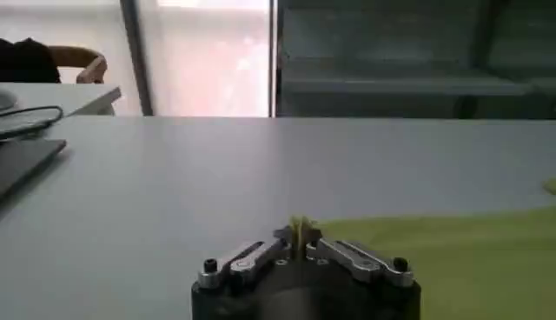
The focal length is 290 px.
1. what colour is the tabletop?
Light grey or white
2. I want to know how far the spot at pixel (224, 47) is from the camera. Measure in inches.
57.7 inches
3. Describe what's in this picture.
A robot gripper is over a pale table at the edge of a yellow-green cloth, with a dark flat device on the left and a wooden chair and glass panels in the background.
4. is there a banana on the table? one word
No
5. Say the depth of the spot at pixel (248, 175). Measure in inches.
12.1 inches
6. The spot located at (469, 253) closer than 20 inches to the lens?
yes
7. Next, the distance between the spot at pixel (532, 109) and the spot located at (469, 253). Measure in inches.
46.6 inches
